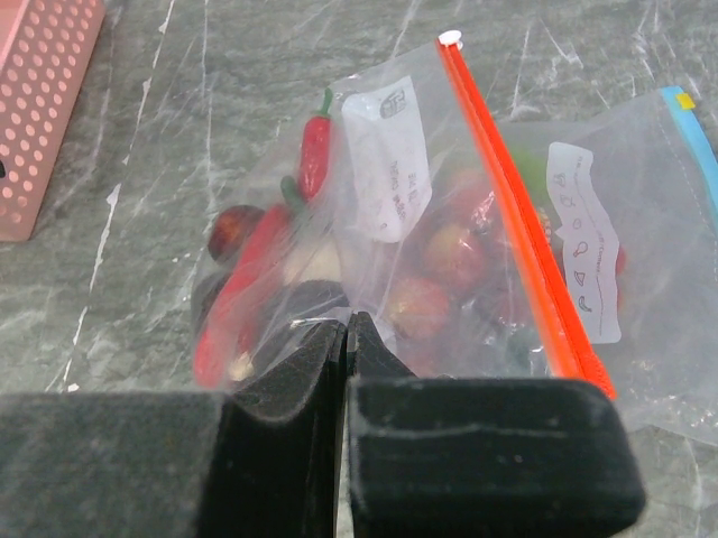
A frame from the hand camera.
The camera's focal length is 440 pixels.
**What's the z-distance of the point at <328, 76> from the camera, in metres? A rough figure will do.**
Roughly 0.40 m.

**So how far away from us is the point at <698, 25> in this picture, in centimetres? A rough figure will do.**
Looks like 38 cm.

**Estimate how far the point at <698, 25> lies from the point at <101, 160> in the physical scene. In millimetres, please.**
roughly 545 mm

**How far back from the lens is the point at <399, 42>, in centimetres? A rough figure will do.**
41 cm.

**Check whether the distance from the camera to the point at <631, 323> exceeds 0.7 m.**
no

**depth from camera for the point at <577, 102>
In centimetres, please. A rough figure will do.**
37 cm from the camera.

